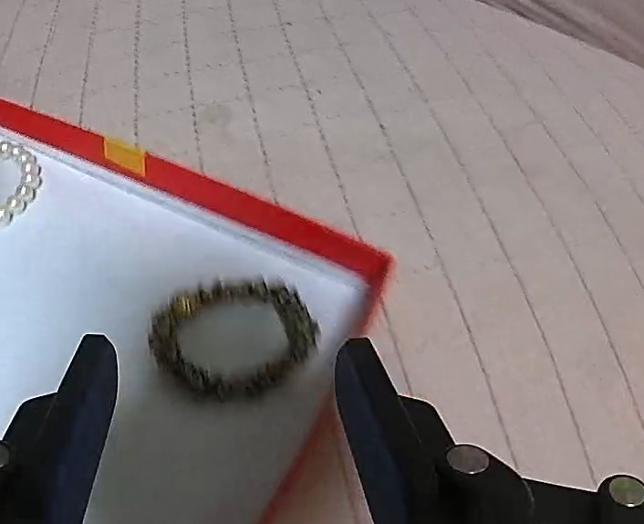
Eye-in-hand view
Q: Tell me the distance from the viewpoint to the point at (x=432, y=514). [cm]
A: About 7.6 centimetres
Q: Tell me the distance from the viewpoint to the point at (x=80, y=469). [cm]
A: About 8.5 centimetres
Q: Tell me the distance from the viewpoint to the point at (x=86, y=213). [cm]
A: About 24.6 centimetres
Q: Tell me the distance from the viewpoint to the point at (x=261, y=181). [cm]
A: About 27.4 centimetres
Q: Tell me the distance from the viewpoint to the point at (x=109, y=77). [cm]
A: About 31.7 centimetres
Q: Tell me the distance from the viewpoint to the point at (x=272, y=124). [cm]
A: About 29.9 centimetres
